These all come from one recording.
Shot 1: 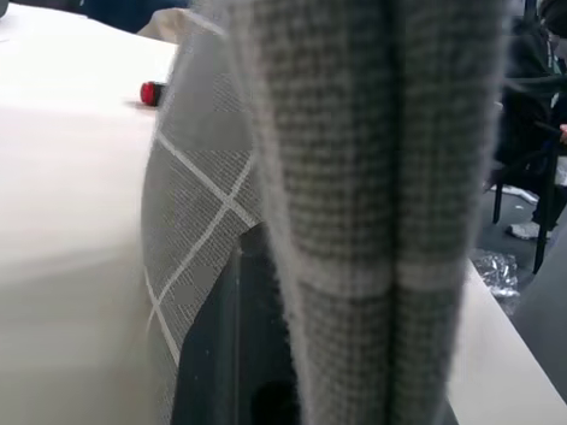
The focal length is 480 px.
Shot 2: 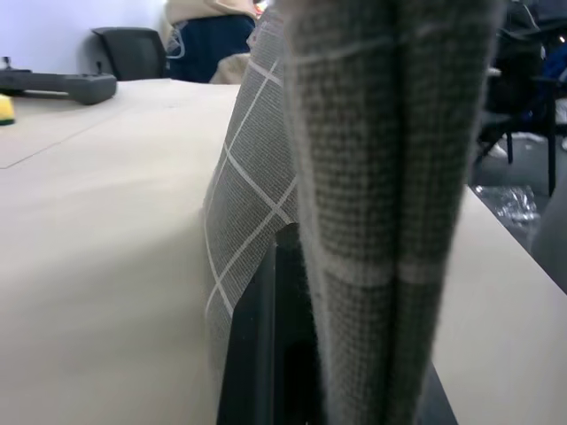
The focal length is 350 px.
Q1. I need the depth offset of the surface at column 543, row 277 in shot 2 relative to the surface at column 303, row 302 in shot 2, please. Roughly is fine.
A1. Approximately 5 inches.

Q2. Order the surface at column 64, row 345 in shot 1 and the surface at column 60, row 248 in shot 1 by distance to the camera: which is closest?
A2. The surface at column 64, row 345 in shot 1.

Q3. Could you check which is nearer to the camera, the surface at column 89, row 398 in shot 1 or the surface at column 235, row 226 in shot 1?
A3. The surface at column 235, row 226 in shot 1.

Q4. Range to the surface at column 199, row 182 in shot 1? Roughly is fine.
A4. Approximately 4 inches.

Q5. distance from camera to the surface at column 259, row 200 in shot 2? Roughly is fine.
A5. Approximately 4 inches.

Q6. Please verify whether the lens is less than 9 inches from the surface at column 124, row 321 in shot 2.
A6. Yes.

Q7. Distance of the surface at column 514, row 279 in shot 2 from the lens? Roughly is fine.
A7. Approximately 7 inches.

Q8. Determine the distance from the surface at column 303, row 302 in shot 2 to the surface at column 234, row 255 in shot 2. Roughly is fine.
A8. Approximately 2 inches.

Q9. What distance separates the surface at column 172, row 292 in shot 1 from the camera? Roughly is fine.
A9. Approximately 5 inches.

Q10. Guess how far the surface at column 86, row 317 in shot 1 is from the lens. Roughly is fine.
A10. Approximately 6 inches.

